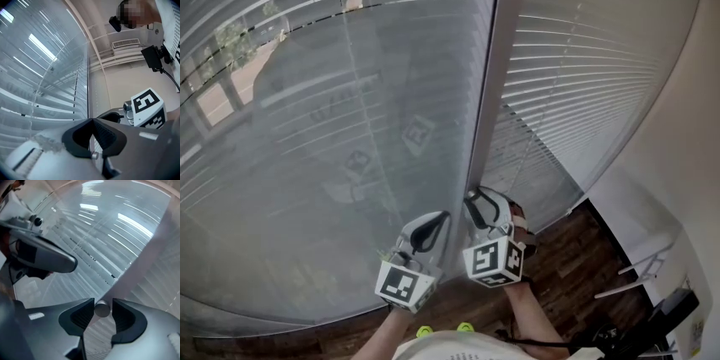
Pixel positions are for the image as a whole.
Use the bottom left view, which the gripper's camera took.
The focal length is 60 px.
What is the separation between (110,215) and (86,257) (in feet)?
0.582

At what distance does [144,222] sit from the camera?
4.31 inches

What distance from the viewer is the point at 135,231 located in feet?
0.407

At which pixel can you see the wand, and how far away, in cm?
(102, 310), 9.5 cm

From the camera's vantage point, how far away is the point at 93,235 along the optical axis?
0.172 meters

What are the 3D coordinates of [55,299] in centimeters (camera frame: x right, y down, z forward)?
(-13.6, 11.3, 20.9)

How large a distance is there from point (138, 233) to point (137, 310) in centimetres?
19.7

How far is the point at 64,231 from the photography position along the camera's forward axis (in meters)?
0.225

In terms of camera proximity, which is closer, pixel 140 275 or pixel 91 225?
pixel 140 275

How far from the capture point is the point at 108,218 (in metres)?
0.160

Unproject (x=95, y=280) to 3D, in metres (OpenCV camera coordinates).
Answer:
(0.014, 0.030, 0.159)

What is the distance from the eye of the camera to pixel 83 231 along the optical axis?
0.188 meters

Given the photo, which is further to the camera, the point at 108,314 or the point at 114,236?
the point at 114,236

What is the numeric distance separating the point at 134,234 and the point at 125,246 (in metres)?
0.051

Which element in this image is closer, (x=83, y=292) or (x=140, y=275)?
(x=140, y=275)

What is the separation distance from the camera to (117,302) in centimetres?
8.2

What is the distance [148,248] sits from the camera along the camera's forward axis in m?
0.087

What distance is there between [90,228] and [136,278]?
0.206 meters
